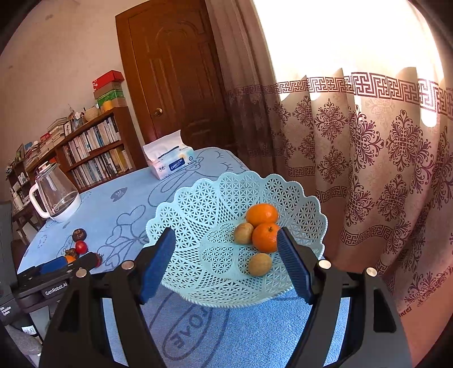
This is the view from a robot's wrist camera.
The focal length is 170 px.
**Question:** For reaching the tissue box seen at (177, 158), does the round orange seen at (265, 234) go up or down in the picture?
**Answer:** up

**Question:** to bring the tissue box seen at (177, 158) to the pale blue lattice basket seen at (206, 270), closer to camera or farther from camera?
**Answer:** closer

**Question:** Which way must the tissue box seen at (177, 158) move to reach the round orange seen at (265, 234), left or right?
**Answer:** right

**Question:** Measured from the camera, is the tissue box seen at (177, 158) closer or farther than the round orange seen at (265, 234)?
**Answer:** farther

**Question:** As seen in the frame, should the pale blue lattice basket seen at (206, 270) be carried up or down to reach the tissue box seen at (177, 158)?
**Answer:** up

